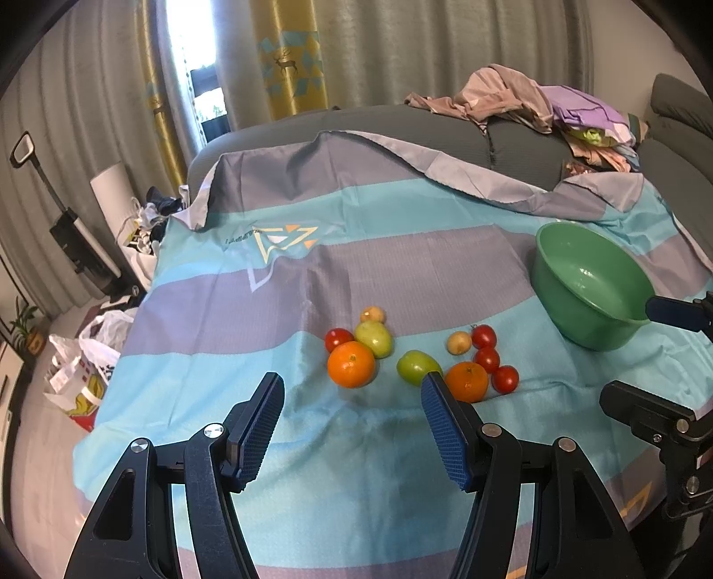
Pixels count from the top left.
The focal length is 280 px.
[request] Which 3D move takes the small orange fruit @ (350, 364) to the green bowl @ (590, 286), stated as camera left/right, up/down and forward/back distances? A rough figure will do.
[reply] 374 millimeters to the right, then 84 millimeters up, then 66 millimeters forward
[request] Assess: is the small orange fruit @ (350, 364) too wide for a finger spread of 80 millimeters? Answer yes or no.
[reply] no
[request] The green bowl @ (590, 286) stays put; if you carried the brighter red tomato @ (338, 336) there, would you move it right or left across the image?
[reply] right
